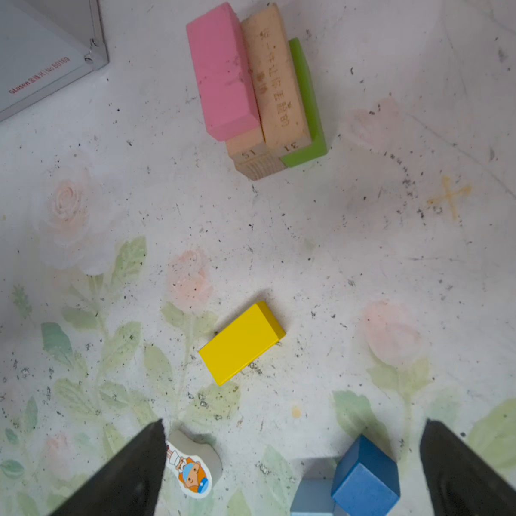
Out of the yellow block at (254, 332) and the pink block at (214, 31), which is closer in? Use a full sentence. Between the pink block at (214, 31) and the yellow block at (254, 332), the nearer to the camera turns out to be the pink block.
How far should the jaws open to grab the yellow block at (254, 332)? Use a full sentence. The physical width of the yellow block at (254, 332) comes out to 0.029 metres.
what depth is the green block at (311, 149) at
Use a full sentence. The green block at (311, 149) is at a depth of 0.190 metres.
